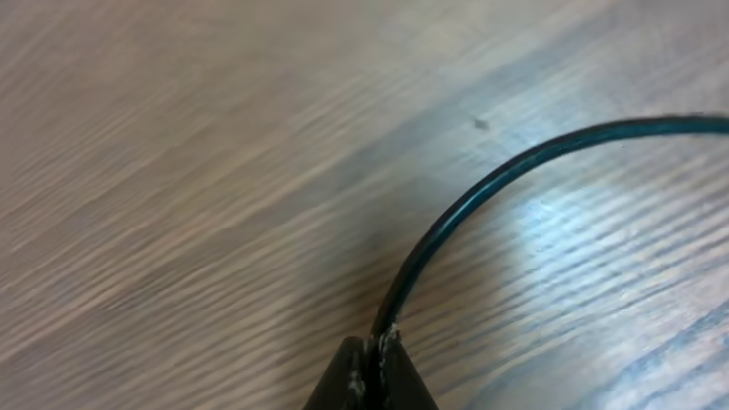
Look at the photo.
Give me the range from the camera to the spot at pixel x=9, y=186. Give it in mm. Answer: 199
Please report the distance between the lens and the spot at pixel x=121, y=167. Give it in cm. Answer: 18.3
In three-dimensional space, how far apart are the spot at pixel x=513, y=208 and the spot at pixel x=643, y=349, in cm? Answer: 6.1
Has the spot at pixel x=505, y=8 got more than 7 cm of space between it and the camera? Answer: yes
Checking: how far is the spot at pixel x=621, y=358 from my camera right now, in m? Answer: 0.129
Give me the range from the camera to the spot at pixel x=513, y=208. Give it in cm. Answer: 14.1
